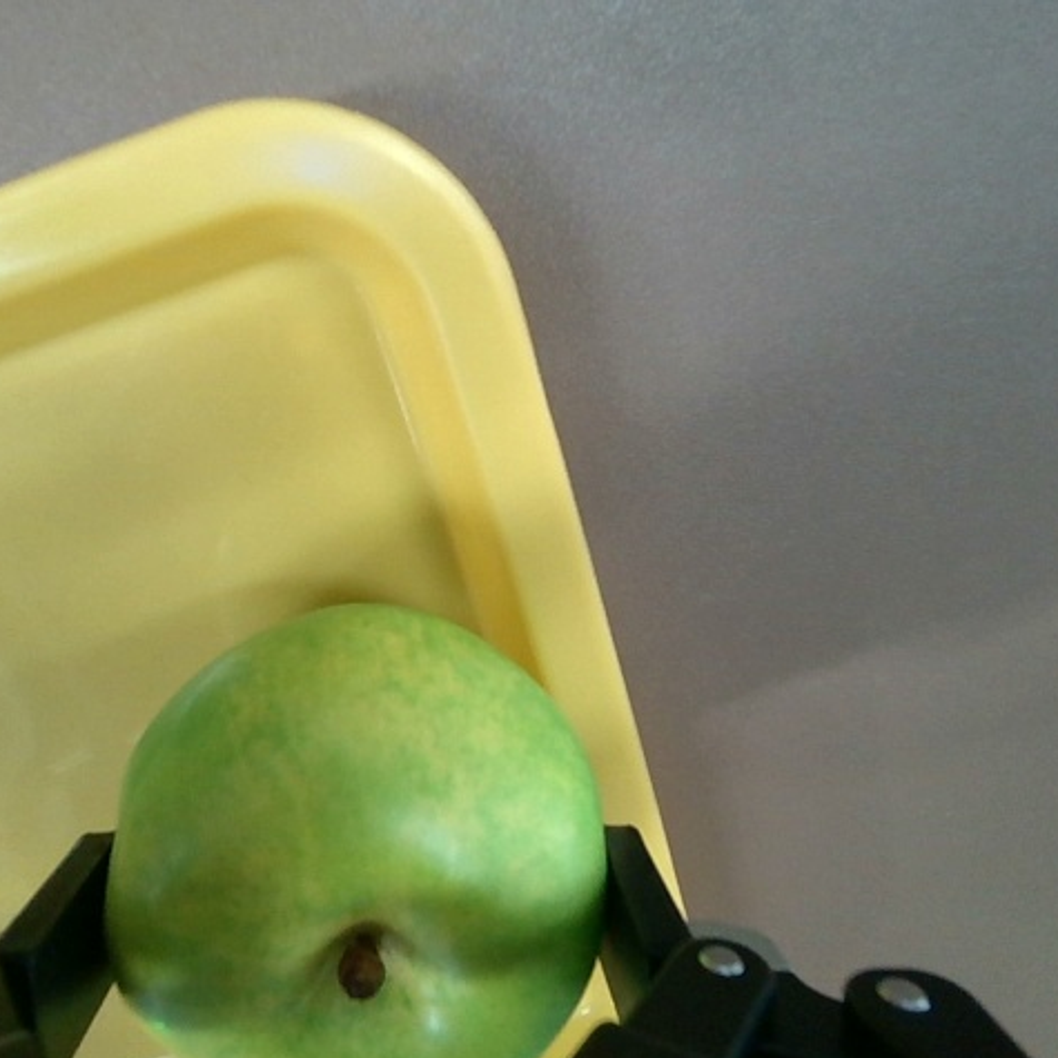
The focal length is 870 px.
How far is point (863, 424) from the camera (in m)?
0.17
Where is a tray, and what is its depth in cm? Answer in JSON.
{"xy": [192, 388], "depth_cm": 16.4}
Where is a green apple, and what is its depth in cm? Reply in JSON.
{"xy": [359, 856], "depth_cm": 11.3}
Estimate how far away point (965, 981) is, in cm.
24.3
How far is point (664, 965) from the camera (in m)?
0.11
